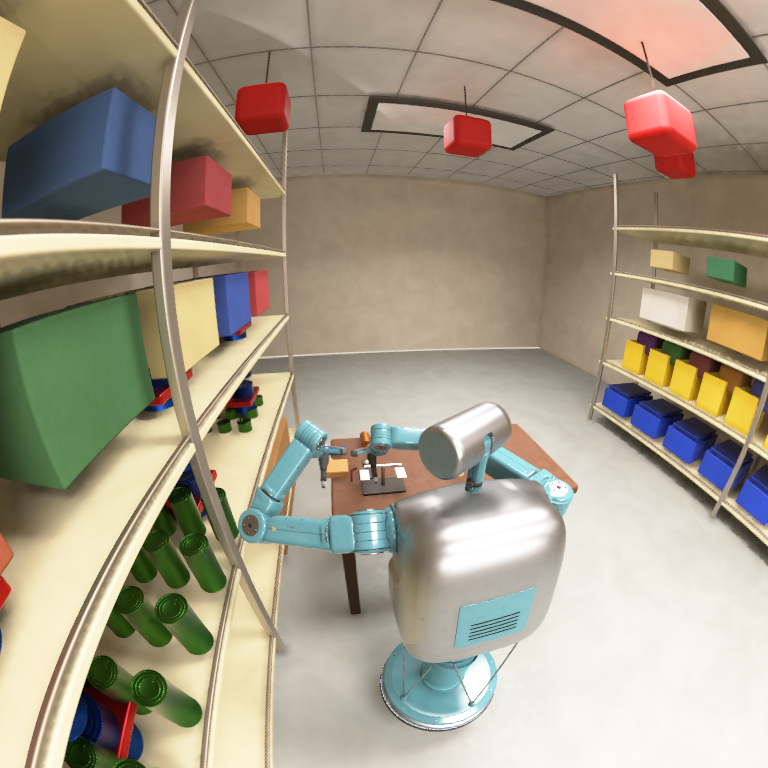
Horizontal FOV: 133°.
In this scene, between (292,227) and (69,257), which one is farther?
(292,227)

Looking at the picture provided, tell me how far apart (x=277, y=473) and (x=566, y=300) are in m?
6.27

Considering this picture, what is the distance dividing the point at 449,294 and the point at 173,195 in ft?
17.92

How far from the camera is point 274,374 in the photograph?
8.925 ft

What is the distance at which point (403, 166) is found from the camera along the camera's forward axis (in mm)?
4470

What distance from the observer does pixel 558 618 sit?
1289 millimetres

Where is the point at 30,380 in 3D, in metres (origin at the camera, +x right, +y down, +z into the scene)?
(-0.537, -0.005, 0.296)

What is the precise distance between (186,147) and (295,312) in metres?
4.80

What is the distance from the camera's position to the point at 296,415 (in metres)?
2.85

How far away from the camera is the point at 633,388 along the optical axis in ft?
10.06

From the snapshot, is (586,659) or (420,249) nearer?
(586,659)

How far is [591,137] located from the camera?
2350mm

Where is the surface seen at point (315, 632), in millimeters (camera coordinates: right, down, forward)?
(-344, 1248, 1314)

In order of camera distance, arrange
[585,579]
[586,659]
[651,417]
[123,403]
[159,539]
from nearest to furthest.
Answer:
1. [123,403]
2. [159,539]
3. [586,659]
4. [585,579]
5. [651,417]

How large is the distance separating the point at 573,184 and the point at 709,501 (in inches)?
199.12

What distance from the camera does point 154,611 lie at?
55.7cm

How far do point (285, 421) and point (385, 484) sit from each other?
1.11 m

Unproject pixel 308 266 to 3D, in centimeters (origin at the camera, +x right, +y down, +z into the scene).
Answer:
(-131.3, -204.4, 541.7)

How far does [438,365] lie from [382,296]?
1.63 metres

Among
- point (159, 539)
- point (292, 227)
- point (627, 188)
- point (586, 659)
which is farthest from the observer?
point (292, 227)

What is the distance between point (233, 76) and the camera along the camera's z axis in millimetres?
1541

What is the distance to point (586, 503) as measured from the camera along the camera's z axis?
6.995ft
